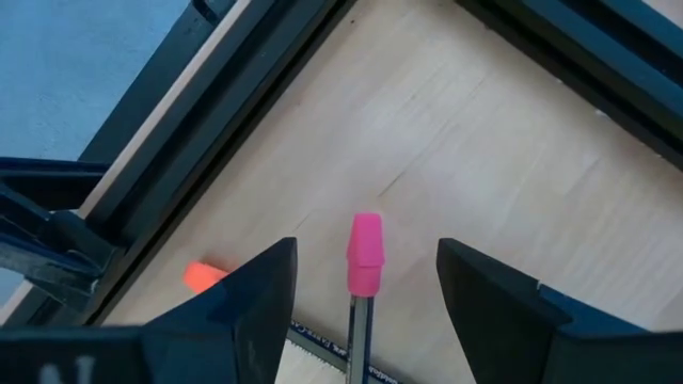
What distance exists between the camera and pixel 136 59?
3.504 feet

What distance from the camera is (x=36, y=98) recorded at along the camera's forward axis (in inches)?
43.93

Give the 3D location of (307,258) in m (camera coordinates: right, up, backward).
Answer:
(-0.012, -0.025, -0.129)

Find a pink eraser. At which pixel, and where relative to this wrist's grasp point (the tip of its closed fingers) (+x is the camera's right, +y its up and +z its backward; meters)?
(365, 254), offset (-0.003, -0.001, 0.001)

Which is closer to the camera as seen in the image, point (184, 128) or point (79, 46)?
point (184, 128)

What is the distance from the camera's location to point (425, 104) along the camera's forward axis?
12.2 cm

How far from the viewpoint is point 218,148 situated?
0.394 feet

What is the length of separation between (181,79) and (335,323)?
10.2cm

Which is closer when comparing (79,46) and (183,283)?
(183,283)

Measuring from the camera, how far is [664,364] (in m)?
0.04

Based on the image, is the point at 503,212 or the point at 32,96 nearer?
the point at 503,212

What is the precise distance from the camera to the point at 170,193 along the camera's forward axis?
0.383 feet

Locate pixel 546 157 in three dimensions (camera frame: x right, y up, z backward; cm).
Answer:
(7.1, 1.2, -11.7)

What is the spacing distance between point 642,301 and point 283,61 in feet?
0.47

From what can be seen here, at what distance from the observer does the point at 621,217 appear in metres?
0.11

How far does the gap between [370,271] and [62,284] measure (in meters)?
0.10

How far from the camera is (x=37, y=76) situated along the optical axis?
111.3cm

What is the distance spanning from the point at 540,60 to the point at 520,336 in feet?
0.30
